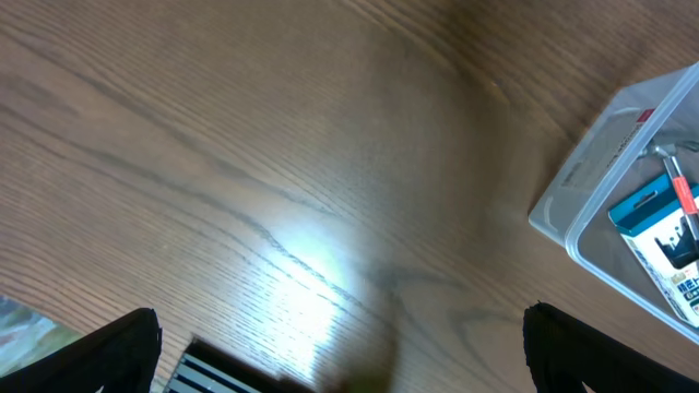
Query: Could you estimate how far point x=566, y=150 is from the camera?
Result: Around 35.4cm.
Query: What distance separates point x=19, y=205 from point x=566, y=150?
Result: Around 57.5cm.
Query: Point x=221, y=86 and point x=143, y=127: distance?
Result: Around 9.1cm.
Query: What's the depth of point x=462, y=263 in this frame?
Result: Around 37.3cm.
